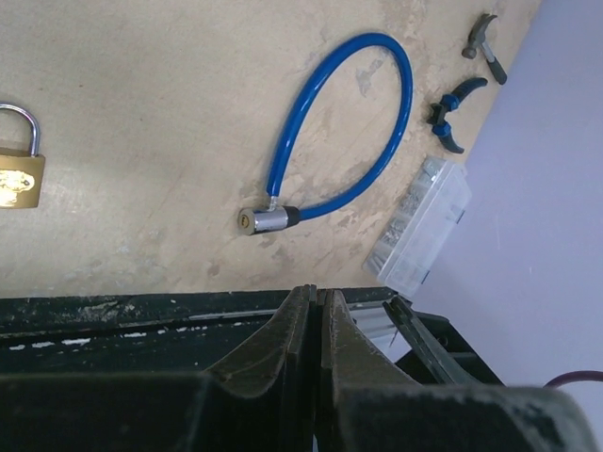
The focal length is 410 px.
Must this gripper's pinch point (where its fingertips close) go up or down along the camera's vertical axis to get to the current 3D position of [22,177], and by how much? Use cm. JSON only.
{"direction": "up", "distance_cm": 5.2}

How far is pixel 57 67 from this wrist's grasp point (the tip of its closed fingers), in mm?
201

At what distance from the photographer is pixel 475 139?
0.724 metres

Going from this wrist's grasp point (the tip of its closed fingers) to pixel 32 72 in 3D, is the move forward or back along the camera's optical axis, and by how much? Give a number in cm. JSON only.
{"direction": "forward", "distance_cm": 8.2}

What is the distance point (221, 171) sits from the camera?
34.3 cm

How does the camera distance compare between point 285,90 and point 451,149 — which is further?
point 451,149

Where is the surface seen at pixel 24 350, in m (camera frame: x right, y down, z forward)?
(-0.188, 0.085, 0.293)

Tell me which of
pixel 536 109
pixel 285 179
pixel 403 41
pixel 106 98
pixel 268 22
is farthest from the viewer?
pixel 536 109

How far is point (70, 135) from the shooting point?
0.839 feet

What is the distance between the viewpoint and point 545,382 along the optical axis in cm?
60.0

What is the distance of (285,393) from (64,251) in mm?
267

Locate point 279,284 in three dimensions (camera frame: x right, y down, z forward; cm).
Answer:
(-2.4, 6.7, 46.7)

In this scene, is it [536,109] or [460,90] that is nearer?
[460,90]

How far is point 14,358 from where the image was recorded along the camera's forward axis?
0.290 metres

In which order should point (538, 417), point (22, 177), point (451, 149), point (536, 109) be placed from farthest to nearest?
point (536, 109)
point (451, 149)
point (22, 177)
point (538, 417)

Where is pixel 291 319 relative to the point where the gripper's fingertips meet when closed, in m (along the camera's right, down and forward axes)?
(-0.009, -0.001, -0.043)

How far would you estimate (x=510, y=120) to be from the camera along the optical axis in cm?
69.1

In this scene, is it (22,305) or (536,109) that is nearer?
(22,305)

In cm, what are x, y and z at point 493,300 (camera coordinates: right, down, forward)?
(33.1, 12.9, 66.8)

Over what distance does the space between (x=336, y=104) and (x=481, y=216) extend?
0.427m

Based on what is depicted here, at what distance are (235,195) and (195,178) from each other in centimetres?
4.4

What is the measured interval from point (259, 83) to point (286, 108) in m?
0.039

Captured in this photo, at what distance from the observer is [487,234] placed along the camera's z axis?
0.689 m

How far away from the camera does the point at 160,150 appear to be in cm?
29.9

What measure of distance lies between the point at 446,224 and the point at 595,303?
0.257 metres

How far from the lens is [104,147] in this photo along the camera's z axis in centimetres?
27.2

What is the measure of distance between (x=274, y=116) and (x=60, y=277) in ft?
0.663
